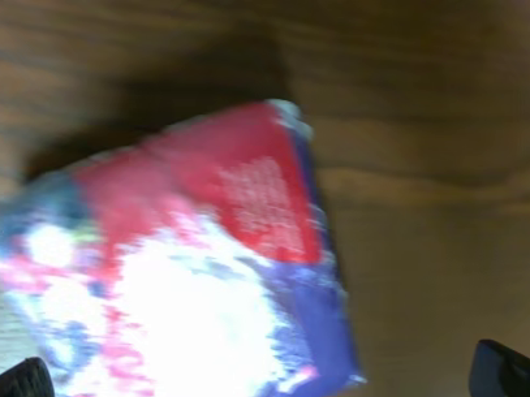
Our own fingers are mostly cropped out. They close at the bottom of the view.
left or right of the jaws: the packet at <156, 255>
left
What's the approach-axis offset to the packet at <156, 255> from the fingertips? Use cm. Just the number.
5.8
